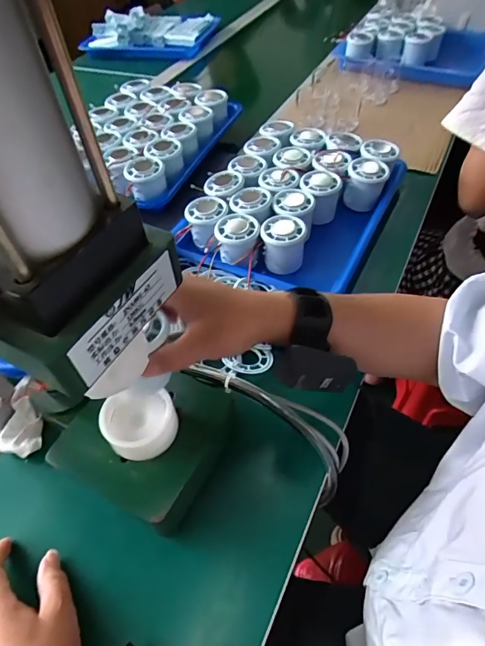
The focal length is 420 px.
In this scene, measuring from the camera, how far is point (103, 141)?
0.66 metres

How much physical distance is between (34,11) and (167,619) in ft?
1.38

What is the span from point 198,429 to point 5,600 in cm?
18.0

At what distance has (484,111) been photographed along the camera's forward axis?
58.8 cm

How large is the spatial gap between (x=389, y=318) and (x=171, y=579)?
31.5 cm

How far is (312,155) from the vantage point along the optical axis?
0.64 metres

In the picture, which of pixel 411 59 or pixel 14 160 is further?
pixel 411 59

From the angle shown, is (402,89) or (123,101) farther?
(402,89)

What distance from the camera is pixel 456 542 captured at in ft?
0.89

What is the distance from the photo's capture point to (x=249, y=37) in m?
1.81

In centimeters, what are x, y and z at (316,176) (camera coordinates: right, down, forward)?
(10.6, -21.1, 59.9)

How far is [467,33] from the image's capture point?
1158mm

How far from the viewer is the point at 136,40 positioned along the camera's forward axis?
1123mm

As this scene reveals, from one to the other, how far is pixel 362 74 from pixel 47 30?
1.01 m

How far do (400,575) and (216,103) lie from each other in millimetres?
734

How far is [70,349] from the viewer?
0.18 m

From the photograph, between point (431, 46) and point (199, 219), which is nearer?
point (199, 219)

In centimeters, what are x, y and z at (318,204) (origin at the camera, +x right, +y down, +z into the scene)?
(10.7, -16.7, 59.0)

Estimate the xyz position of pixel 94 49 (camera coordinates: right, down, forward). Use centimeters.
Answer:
(-38.1, -70.7, 107.9)

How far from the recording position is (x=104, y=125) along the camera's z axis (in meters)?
0.69

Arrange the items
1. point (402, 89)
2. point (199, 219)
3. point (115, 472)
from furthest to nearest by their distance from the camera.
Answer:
point (402, 89)
point (199, 219)
point (115, 472)

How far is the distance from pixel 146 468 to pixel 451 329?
285mm

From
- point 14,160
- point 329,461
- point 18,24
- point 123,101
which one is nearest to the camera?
point 18,24
